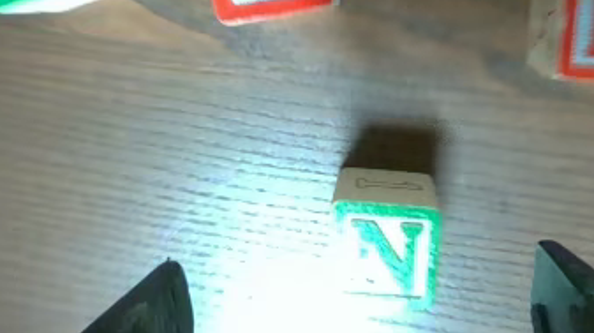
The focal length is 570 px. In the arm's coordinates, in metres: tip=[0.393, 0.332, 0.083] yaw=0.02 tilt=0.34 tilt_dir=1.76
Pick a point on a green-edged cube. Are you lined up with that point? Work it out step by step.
Green-edged cube: at (388, 214)
Going straight down, the gripper lands at: (358, 204)
Gap right in the image ≈ 0.008 m
Gap up in the image ≈ -0.002 m
Image right, in the arm's axes = (cos(yaw), sin(yaw)) = (cos(0.02), sin(0.02)) = (1.000, 0.020)
Image up, in the arm's axes = (-sin(yaw), cos(yaw)) = (-0.020, 1.000)
Move = gap right × image right + gap up × image up = 0.008 × (1.000, 0.020) + (-0.002) × (-0.020, 1.000) = (0.008, -0.002) m
New position = tip + move = (0.393, 0.332) + (0.008, -0.002) = (0.401, 0.330) m
Distance to move = √(0.008² + (-0.002)²) = 0.008 m
Lined up (within 0.02 m)? 0.008 < 0.02, so yes
